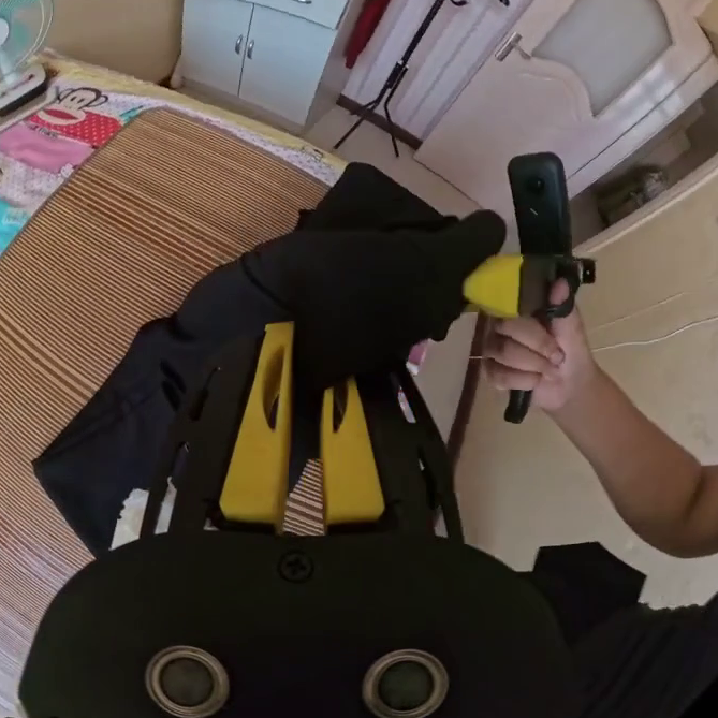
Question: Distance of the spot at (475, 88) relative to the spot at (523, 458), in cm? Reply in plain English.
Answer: I get 158.0 centimeters.

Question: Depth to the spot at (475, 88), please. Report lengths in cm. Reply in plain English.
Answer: The camera is 102.9 centimeters from the spot at (475, 88).

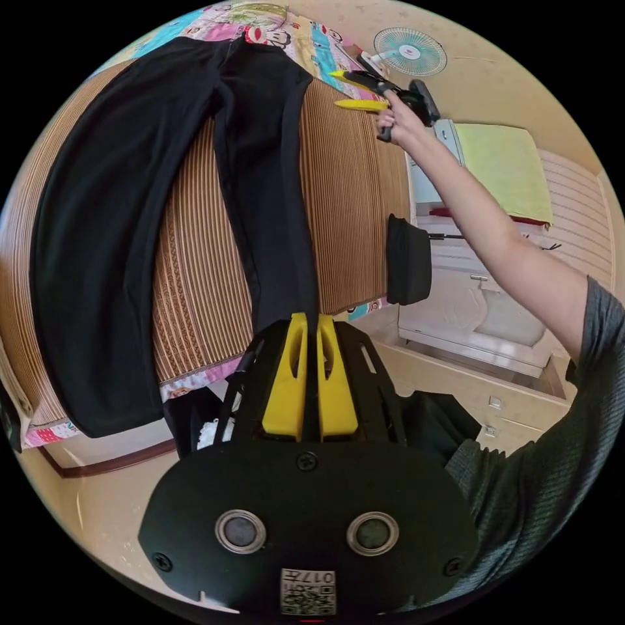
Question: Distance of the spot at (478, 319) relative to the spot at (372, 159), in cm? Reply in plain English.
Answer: I get 175.1 centimeters.

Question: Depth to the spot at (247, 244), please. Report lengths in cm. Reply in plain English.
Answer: The camera is 25.2 centimeters from the spot at (247, 244).

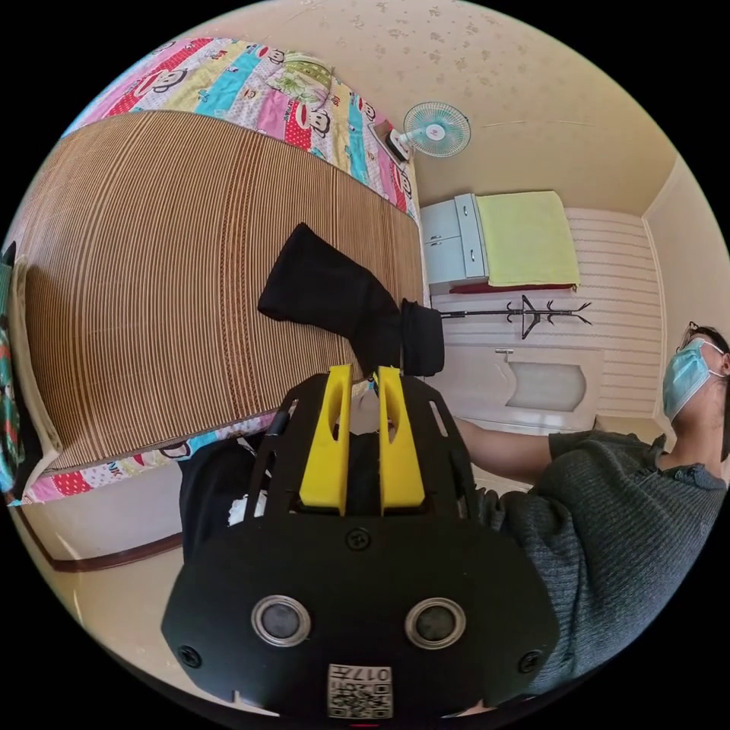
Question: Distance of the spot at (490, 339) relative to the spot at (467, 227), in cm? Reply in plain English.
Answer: I get 100.2 centimeters.

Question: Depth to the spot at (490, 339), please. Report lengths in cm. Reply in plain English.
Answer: The camera is 177.4 centimeters from the spot at (490, 339).

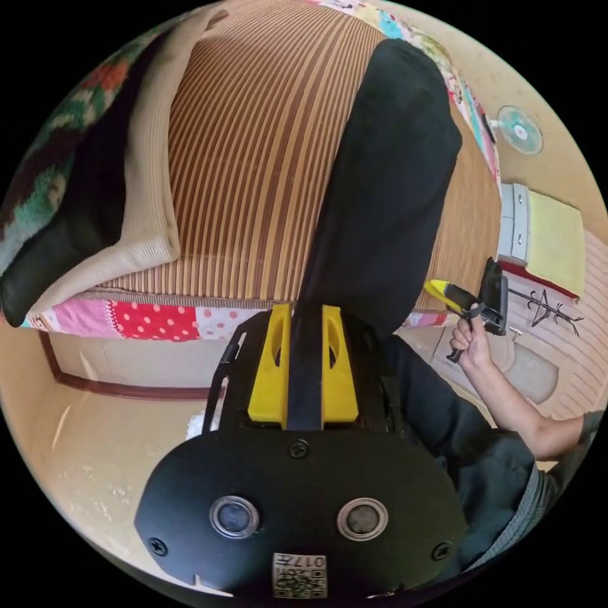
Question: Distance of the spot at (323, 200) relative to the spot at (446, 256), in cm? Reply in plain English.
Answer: I get 34.5 centimeters.

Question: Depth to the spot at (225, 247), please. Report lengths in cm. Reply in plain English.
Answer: The camera is 15.7 centimeters from the spot at (225, 247).

